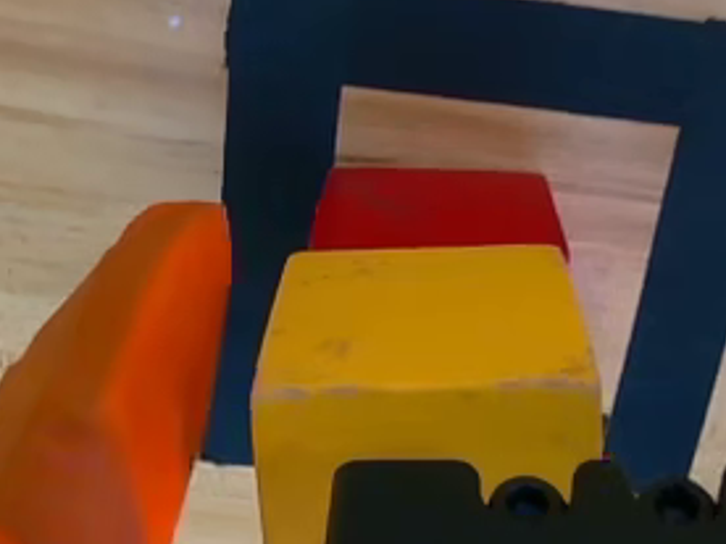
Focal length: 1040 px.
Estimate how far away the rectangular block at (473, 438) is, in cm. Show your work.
Physical size ≈ 4.0 cm
Edges: (257, 452), (601, 430)
Apparent size = √((601 - 257)² + (452 - 430)²) = 345 px
Depth = focal length × physical size / apparent size = 1040 × 4.0 / 345 = 12.1 cm
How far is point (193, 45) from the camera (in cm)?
18.1
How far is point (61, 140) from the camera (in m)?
0.185
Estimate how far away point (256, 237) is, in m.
0.194
